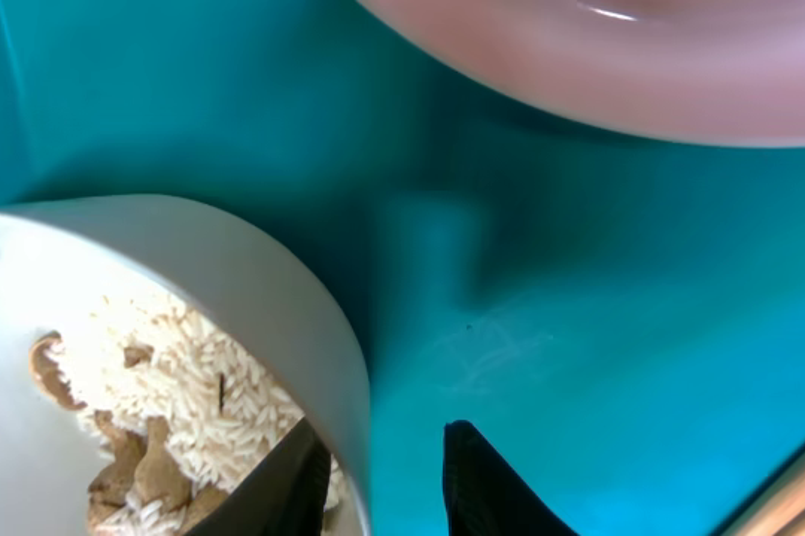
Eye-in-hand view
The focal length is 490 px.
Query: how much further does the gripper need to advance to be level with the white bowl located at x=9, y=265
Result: approx. 3.4 cm
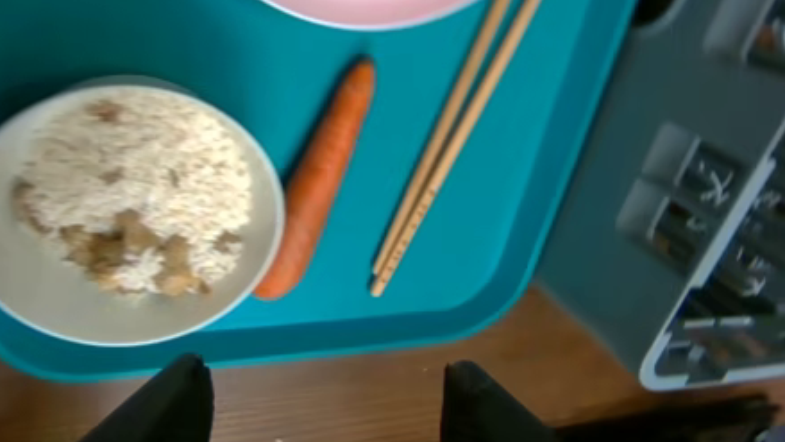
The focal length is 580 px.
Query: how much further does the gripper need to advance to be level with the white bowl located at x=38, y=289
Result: approx. 12.5 cm
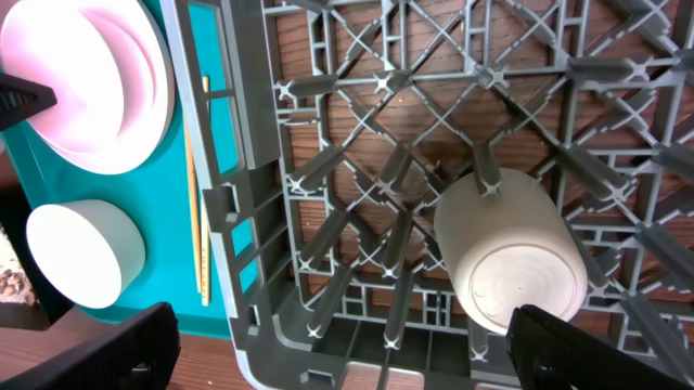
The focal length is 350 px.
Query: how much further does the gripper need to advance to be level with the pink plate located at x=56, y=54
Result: approx. 24.1 cm
